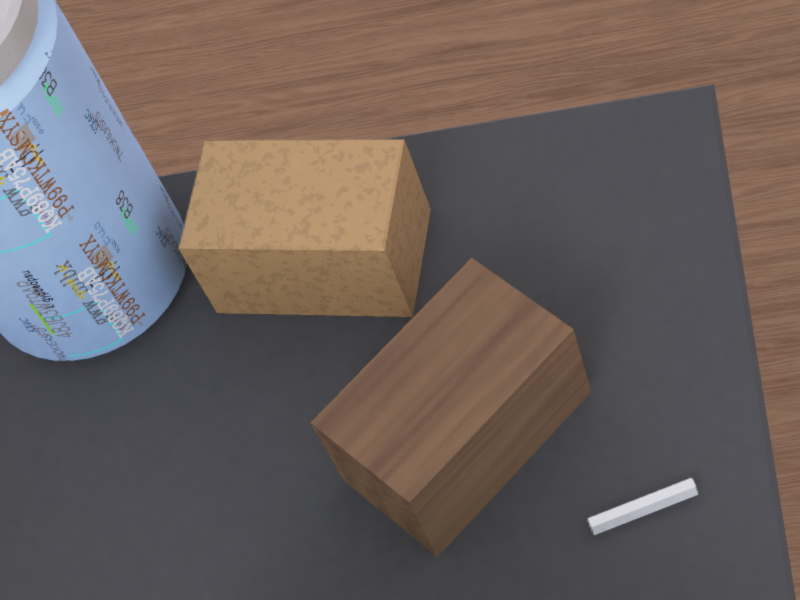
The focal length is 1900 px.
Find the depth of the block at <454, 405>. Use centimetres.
roughly 56.1 centimeters
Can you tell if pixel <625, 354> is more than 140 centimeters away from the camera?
no
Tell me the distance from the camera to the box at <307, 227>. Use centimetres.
roughly 60.2 centimeters
